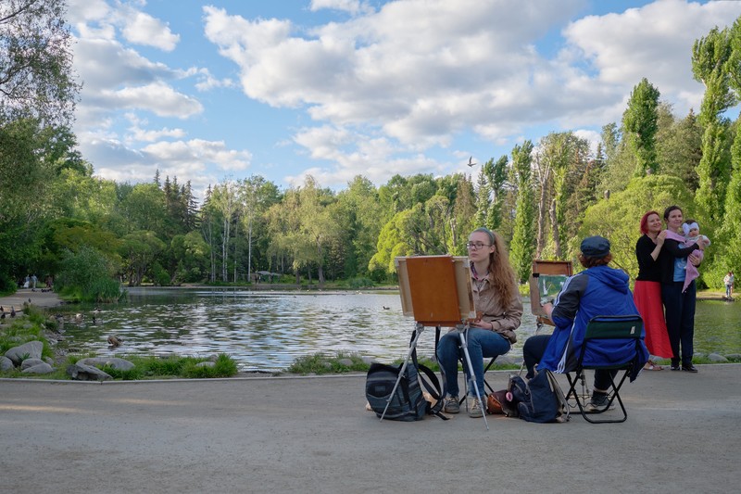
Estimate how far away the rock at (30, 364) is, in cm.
896.1
